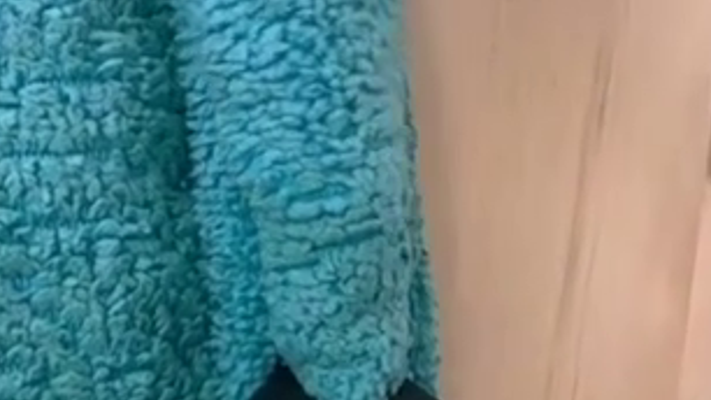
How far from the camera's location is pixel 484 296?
125 millimetres

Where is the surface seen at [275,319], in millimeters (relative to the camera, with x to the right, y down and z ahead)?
(-11, 16, 96)

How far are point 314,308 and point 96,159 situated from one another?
0.03 meters

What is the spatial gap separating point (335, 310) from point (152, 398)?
26 mm

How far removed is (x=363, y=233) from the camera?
0.10m

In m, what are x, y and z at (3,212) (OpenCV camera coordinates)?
(-0.041, 0.001, 0.084)

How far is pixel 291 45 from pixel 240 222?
2.3 centimetres

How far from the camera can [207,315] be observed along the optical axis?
99 millimetres

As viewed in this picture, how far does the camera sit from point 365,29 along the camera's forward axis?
10.0cm

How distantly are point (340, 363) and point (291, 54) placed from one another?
0.129 ft

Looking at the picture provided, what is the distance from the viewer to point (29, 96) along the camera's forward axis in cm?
8.6

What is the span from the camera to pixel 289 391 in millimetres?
91

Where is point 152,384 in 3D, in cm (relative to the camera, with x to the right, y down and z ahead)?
(-2.6, 2.4, 9.2)

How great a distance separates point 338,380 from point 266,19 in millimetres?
46

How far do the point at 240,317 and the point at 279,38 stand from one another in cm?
3.6

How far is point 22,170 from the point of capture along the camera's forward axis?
8.5cm

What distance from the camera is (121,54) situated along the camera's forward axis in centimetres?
9.3

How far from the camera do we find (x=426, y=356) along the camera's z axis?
108 millimetres
